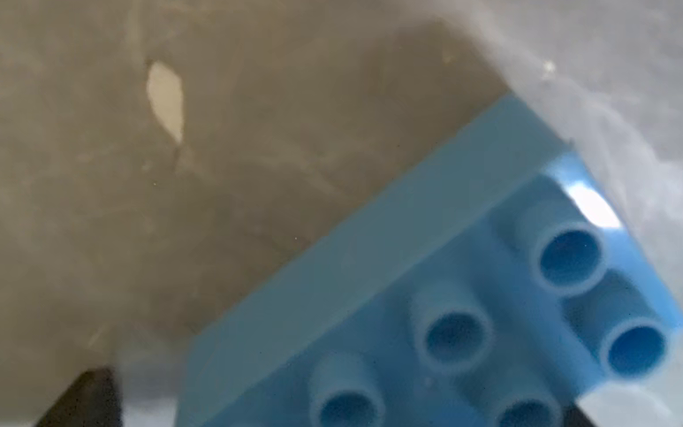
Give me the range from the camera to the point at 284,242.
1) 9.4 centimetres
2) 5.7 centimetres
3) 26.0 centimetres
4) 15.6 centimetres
1)
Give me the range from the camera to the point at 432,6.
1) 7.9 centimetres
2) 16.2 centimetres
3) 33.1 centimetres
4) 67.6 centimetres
1)
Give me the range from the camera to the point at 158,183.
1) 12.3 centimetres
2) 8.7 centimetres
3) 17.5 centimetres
2)
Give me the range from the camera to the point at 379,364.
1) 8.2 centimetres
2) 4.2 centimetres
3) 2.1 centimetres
1)
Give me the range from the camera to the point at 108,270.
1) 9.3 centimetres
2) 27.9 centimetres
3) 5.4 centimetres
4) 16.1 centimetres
1)
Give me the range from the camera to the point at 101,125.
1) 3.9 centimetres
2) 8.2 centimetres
2)
